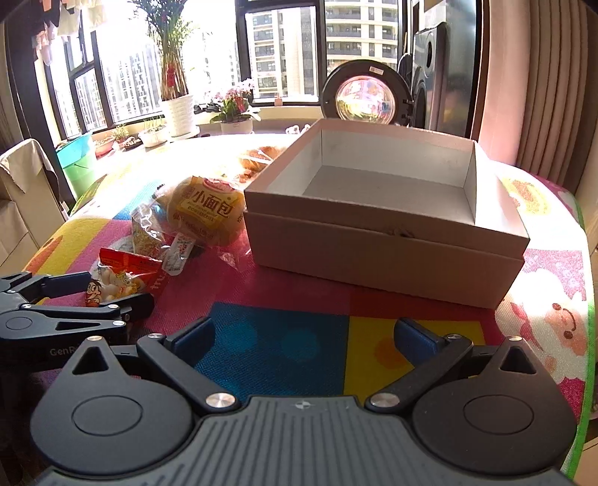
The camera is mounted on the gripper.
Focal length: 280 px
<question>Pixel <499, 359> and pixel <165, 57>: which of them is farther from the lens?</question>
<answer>Pixel <165, 57>.</answer>
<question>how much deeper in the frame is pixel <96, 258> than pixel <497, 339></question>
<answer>Approx. 86 mm.</answer>
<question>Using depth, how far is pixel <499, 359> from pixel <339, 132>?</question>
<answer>Approx. 302 mm.</answer>
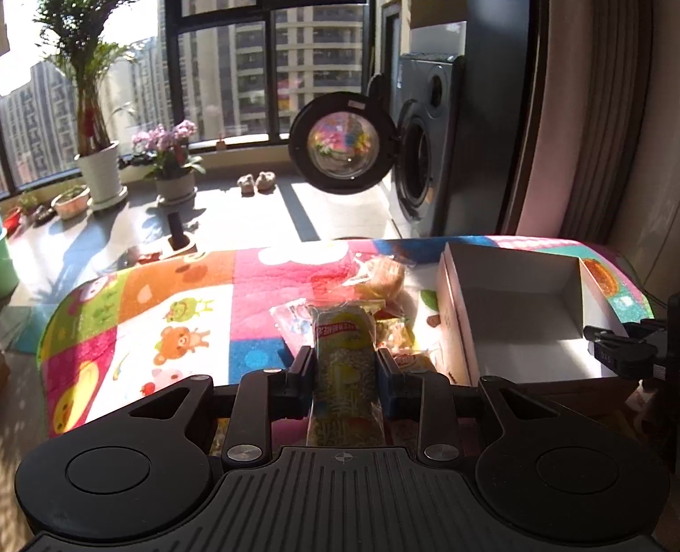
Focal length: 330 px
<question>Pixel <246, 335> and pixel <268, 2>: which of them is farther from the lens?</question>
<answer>Pixel <268, 2>.</answer>
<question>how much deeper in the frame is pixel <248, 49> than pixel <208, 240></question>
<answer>Approx. 242 mm.</answer>
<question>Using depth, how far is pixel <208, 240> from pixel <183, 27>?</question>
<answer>Approx. 1556 mm.</answer>
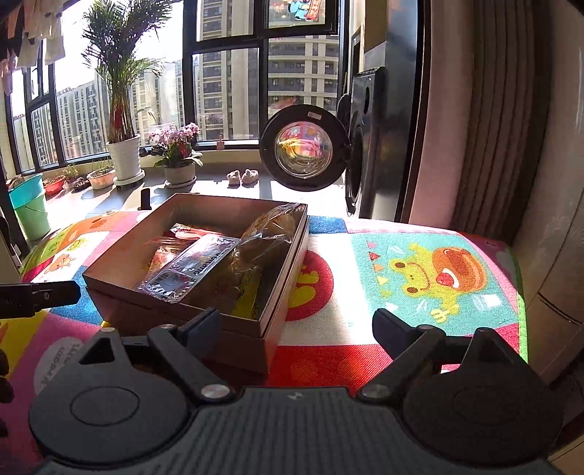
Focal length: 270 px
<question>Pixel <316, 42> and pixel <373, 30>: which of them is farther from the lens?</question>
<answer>Pixel <316, 42>.</answer>
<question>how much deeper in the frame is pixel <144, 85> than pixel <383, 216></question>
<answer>Approx. 1186 mm.</answer>
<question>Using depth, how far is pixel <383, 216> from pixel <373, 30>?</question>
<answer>Approx. 1045 mm.</answer>
